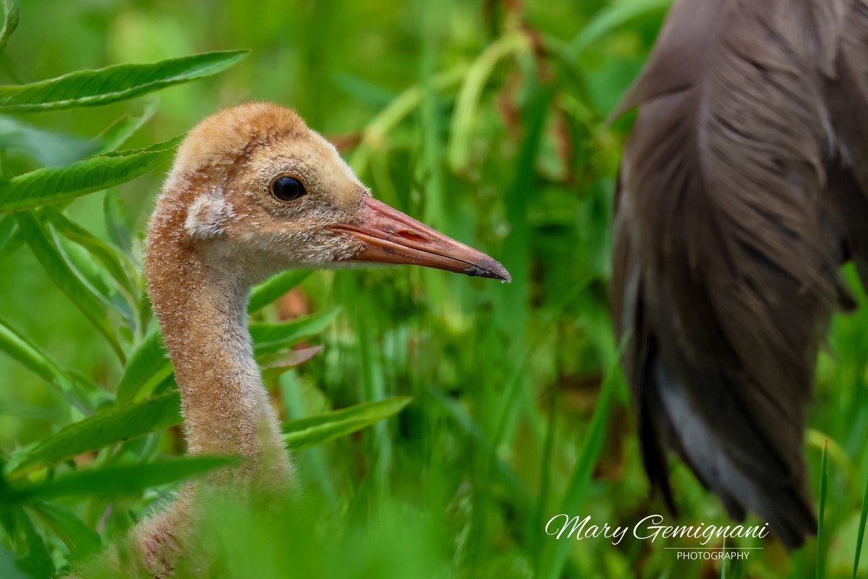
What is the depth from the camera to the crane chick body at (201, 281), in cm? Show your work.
Edge pixels: (146, 569), (486, 253)
Physical span across the view ≈ 17.4 cm
Span in pixels = √((486 - 146)² + (569 - 253)²) = 464 px
Focal length ≈ 12630 px
Depth = focal length · physical span / span in pixels = 12630 · 17.4 / 464 = 473.6 cm
